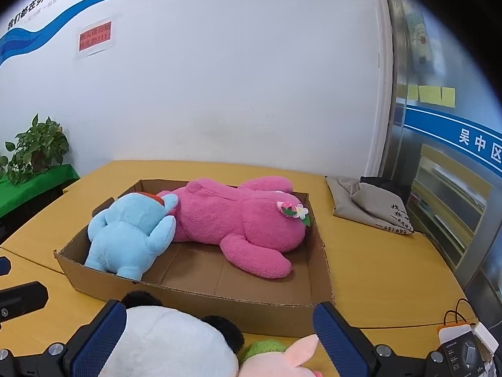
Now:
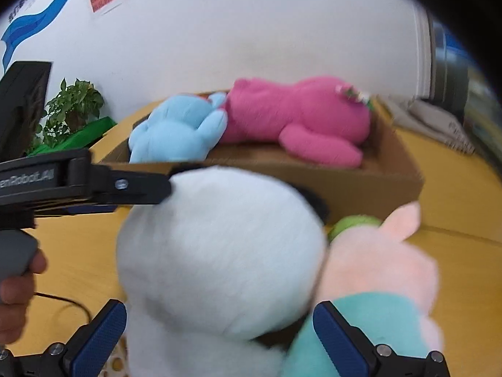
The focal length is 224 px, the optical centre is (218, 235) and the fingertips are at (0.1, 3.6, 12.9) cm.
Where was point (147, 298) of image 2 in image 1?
out of view
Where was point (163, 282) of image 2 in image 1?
out of view
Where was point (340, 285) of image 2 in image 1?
out of view
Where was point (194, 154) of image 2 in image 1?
[144, 262]
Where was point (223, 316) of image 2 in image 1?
out of view
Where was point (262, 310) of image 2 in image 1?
out of view
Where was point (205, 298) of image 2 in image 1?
out of view
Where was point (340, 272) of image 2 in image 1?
out of view
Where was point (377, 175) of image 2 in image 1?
[293, 305]
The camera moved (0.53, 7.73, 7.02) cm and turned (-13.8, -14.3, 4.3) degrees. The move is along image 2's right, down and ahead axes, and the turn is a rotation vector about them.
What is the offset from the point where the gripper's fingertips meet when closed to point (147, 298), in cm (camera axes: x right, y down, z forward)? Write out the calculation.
Match in image 1: out of view, so can't triangulate
Estimated depth ~ 14.1 cm
Right of the camera ~ -4.7 cm
Down from the camera ~ 4.2 cm
From the fingertips = (right, down, depth) - fingertips = (-4.7, 4.2, 14.1) - (0.1, 3.6, 12.9) = (-4.8, 0.6, 1.2) cm
Between the fingers? maybe
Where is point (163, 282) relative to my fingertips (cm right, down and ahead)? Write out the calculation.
Match in image 1: out of view, so can't triangulate
Estimated depth ~ 13.1 cm
Right of the camera = (x - centre x) * depth / focal length = (163 - 218) * 13.1 / 224 = -3.2 cm
Down from the camera = (y - centre y) * depth / focal length = (282 - 235) * 13.1 / 224 = 2.7 cm
From the fingertips = (right, down, depth) - fingertips = (-3.2, 2.7, 13.1) - (0.1, 3.6, 12.9) = (-3.3, -0.9, 0.2) cm
Between the fingers? maybe
